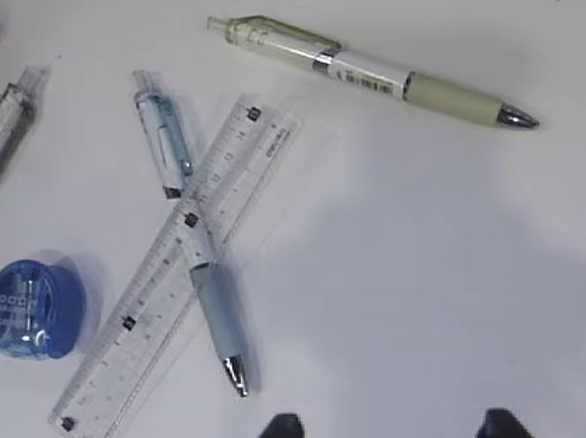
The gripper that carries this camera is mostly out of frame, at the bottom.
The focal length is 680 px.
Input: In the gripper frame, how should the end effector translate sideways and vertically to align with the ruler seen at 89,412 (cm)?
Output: Left by 12 cm; down by 9 cm.
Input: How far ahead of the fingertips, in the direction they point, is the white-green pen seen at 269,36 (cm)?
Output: 21 cm.
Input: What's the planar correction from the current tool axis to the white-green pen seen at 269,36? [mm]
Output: Left by 44 mm; up by 50 mm.
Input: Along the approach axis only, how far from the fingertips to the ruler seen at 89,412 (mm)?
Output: 142 mm.
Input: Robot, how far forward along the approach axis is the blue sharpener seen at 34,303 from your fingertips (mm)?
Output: 155 mm.
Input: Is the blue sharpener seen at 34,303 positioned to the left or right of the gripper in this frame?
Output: Left.
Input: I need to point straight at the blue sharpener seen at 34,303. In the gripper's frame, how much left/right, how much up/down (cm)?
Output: Left by 14 cm; down by 5 cm.
